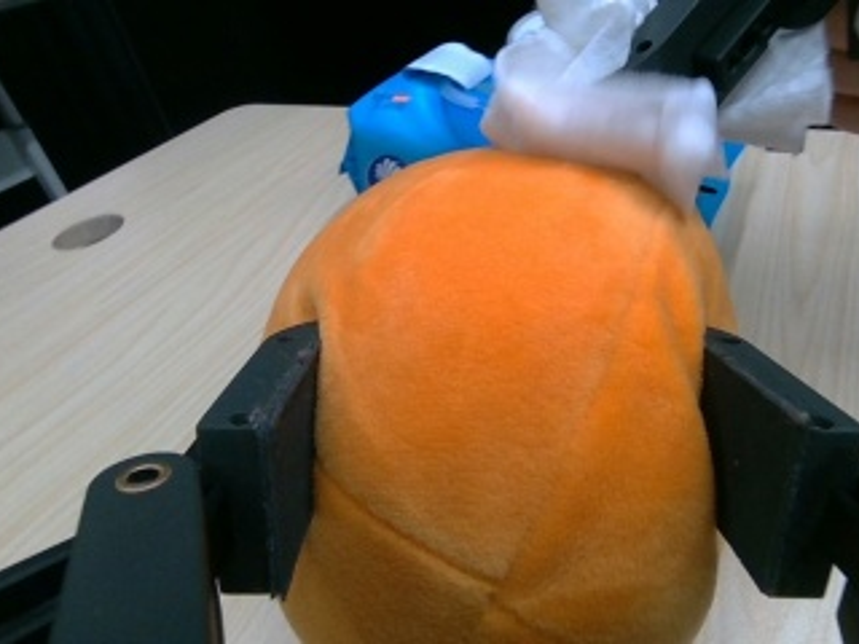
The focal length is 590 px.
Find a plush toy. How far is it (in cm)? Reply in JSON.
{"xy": [508, 280], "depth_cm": 7.8}
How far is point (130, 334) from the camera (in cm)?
31.0
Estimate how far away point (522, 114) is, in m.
0.096
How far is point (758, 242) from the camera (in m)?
0.299
